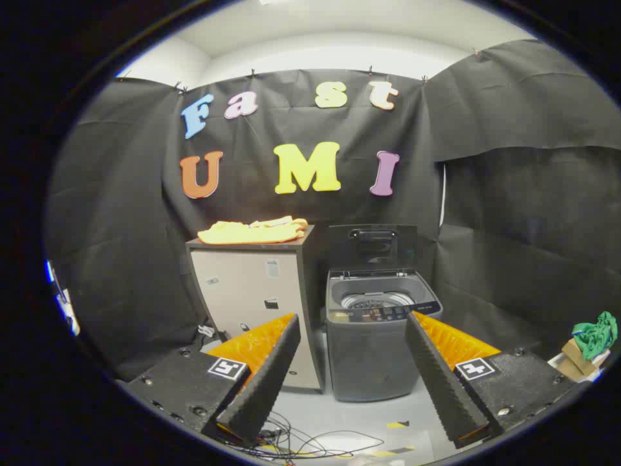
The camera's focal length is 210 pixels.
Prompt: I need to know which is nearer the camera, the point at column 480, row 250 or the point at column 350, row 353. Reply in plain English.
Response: Looking at the point at column 480, row 250 and the point at column 350, row 353, what sits nearer the lens is the point at column 350, row 353.

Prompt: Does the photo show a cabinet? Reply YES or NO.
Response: YES

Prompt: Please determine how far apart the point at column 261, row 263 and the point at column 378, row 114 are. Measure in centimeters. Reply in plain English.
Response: As the crow flies, the point at column 261, row 263 to the point at column 378, row 114 is 110.1cm.

